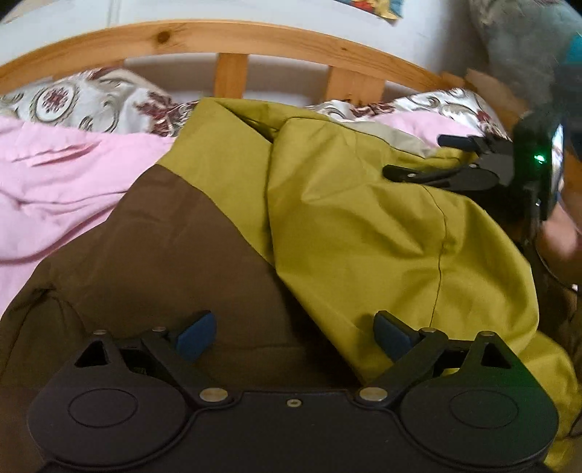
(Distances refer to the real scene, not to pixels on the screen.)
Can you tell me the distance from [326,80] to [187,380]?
1.630ft

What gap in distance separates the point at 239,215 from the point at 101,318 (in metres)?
0.109

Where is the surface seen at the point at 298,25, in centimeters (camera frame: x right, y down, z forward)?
(0.7, -40.7, 36.6)

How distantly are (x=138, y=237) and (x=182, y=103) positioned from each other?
30.7 centimetres

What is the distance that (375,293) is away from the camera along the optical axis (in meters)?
0.137

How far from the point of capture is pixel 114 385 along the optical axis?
5.5 cm

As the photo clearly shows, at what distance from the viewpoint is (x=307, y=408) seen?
0.181 ft

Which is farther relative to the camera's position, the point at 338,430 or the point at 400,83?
the point at 400,83

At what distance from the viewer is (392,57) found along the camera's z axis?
0.397 meters

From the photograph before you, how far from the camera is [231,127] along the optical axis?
0.769 ft

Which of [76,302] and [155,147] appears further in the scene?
[155,147]

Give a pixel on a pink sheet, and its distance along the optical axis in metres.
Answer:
[66, 182], 0.185 metres

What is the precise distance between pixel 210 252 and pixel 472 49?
2.779ft

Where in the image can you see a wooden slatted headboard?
(233, 40)

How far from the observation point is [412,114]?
37.7 cm

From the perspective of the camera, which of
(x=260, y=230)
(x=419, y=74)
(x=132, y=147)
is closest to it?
(x=260, y=230)

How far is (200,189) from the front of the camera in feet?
0.596

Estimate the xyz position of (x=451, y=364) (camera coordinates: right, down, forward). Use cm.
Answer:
(5.6, 4.0, 7.9)

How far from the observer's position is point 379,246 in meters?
0.148
